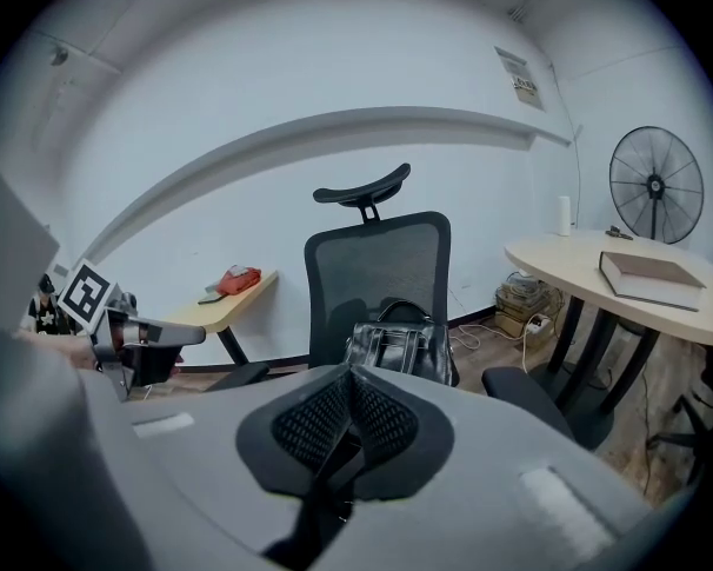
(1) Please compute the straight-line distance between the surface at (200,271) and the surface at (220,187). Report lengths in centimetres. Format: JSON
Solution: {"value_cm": 54.3}
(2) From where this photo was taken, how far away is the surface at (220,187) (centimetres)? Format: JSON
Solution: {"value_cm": 79.1}
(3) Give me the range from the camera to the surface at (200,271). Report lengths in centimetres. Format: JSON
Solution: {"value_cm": 92.3}
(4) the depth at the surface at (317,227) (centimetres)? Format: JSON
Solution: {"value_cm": 94.1}
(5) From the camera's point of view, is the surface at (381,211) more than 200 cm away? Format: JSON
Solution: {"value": false}
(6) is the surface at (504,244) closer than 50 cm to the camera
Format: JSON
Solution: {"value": false}
